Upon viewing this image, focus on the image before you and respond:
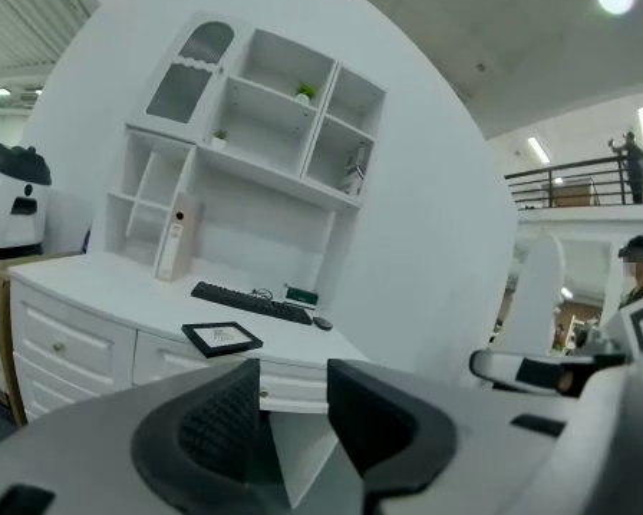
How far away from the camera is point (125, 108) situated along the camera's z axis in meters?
0.64

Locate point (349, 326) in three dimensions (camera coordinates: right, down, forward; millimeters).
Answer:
(166, 400, 1236)

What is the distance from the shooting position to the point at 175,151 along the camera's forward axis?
2.312ft

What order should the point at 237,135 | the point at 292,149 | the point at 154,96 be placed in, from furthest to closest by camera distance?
the point at 292,149
the point at 237,135
the point at 154,96

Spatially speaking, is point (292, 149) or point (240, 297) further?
point (292, 149)

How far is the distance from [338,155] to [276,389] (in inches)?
41.97

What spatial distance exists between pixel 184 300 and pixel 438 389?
2.223 feet

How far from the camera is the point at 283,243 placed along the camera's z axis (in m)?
1.07

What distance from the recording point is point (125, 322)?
0.34 m

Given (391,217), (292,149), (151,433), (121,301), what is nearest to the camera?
(151,433)

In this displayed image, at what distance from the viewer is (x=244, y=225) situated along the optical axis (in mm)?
1000

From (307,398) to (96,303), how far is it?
553 millimetres

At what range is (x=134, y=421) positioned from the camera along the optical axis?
4.2 cm

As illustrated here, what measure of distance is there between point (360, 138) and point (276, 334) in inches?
34.76

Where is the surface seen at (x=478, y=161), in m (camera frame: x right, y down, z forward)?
(1.321, -0.784, 1.537)

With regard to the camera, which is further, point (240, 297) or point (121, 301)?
point (240, 297)

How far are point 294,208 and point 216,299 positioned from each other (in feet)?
1.99

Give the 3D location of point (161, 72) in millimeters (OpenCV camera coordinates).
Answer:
(-593, -718, 541)

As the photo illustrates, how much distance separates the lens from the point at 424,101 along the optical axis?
4.228ft

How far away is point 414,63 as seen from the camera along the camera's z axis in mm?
1245

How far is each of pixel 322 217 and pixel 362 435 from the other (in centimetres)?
108.9

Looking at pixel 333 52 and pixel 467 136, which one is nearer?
pixel 333 52

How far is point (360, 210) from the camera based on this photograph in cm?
91.2
